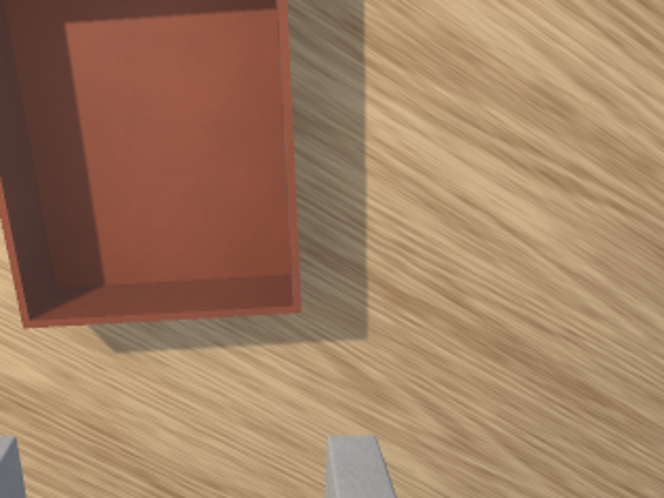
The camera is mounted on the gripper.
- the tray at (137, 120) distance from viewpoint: 0.239 m
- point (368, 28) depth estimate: 0.240 m
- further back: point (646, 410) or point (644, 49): Point (646, 410)
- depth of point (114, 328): 0.263 m
